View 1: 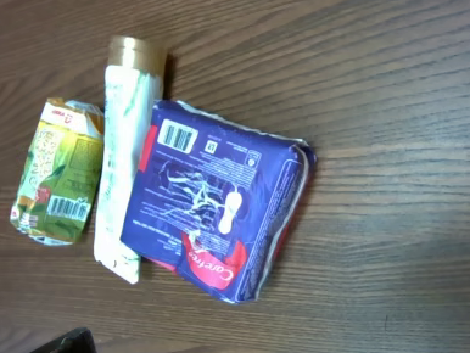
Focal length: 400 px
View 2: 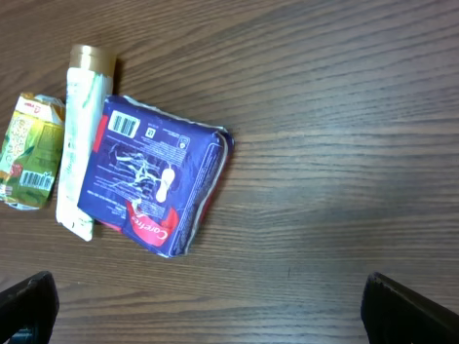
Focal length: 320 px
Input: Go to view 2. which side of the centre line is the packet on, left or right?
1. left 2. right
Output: 1
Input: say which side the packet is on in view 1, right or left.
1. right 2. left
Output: 2
